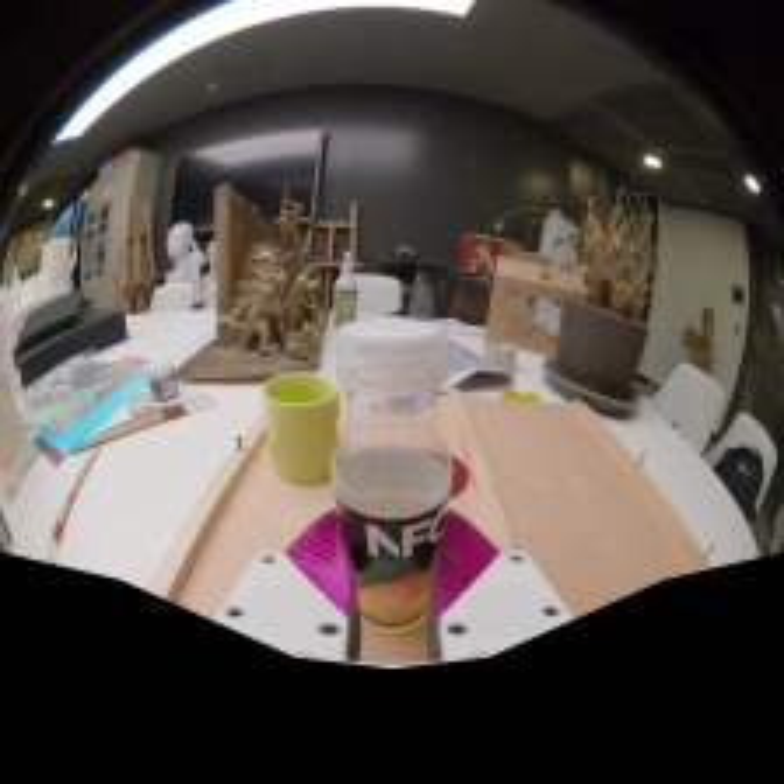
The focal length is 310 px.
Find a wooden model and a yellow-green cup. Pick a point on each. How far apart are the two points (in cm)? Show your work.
Wooden model: at (271, 281), depth ≈ 52.7 cm
Yellow-green cup: at (306, 425), depth ≈ 27.3 cm
Difference in the image plane ≈ 28.5 cm
Depth difference = 52.7 - 27.3 = 25.4 cm
Total distance = √(difference in the image plane² + depth difference²) = √(28.5² + 25.4²) = 38.2 cm
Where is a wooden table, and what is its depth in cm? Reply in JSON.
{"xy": [579, 491], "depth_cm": 31.6}
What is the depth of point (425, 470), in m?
0.099
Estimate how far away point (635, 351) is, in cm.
48.0
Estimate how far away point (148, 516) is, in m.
0.213
